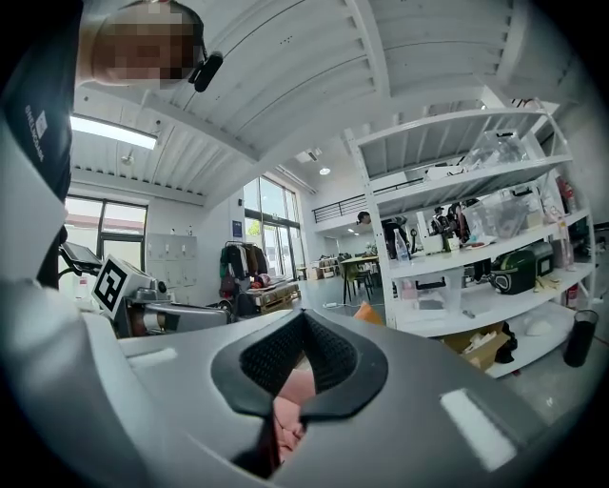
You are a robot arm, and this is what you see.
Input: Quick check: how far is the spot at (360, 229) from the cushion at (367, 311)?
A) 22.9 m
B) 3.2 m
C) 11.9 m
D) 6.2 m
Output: D)
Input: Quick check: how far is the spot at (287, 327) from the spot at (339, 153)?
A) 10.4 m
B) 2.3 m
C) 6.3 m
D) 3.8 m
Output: C)
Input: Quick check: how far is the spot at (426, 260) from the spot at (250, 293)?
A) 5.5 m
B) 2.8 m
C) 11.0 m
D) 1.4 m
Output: B)
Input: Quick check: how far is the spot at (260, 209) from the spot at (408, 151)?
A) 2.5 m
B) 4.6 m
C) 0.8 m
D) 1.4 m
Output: B)
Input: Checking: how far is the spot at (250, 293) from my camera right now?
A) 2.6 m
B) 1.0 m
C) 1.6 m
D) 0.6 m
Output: A)
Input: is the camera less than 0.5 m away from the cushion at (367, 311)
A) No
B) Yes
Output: A)
